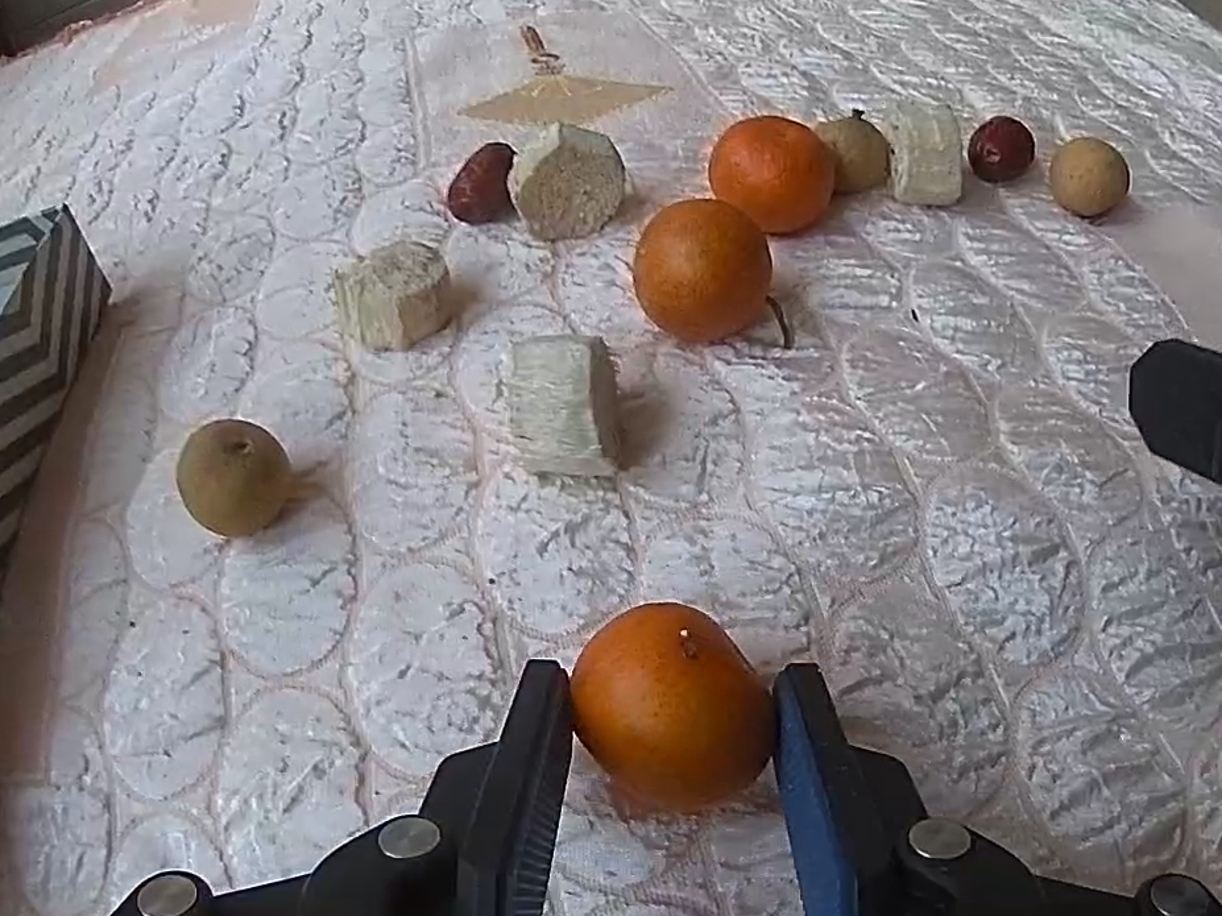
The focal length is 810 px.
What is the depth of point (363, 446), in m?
0.170
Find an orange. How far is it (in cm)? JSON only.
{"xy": [670, 721], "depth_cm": 10.5}
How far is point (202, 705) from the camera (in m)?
0.132
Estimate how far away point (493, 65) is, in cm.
28.8
